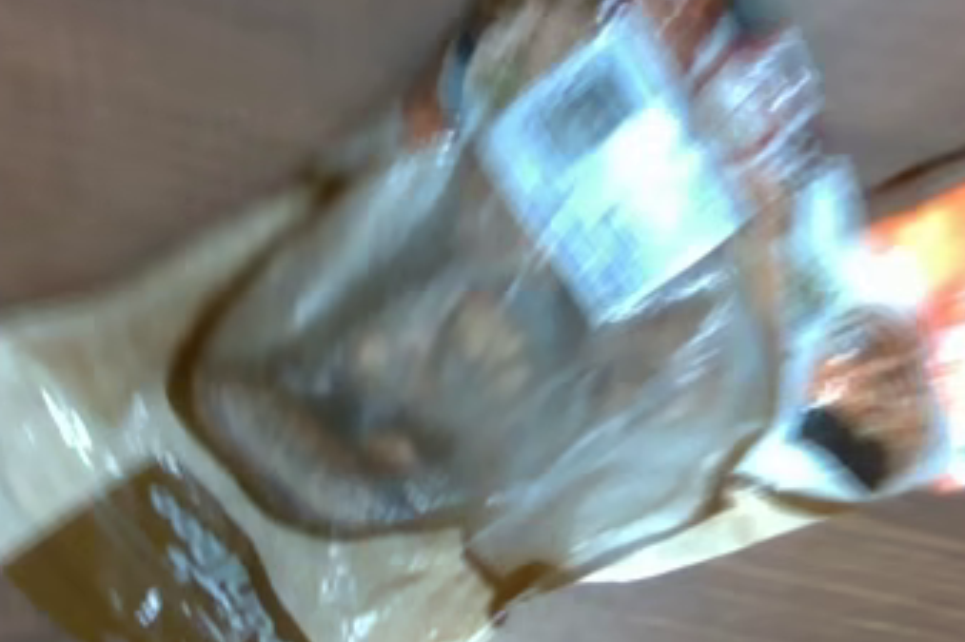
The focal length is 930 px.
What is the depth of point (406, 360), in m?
0.21
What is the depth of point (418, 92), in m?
0.22
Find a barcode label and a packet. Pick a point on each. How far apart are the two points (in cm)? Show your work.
Barcode label: at (598, 164), depth ≈ 19.6 cm
Packet: at (546, 355), depth ≈ 21.2 cm
Difference in the image plane ≈ 4.0 cm
Depth difference = 21.2 - 19.6 = 1.6 cm
Total distance = √(difference in the image plane² + depth difference²) = √(4.0² + 1.6²) = 4.3 cm
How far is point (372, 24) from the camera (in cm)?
21.3
